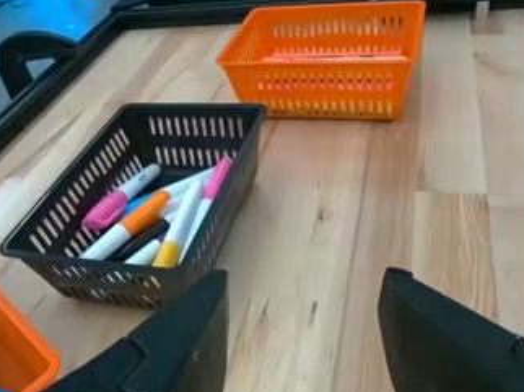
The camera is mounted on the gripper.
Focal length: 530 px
Please report the left/right offset of the pink marker at (101, 217) from the gripper. Answer in cm. Answer in JSON. Count right as positive. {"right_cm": -11.1}
How far in the gripper's pointing direction does the pink marker at (101, 217) lie beyond the fingertips in cm? Answer in JSON. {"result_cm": 21.5}
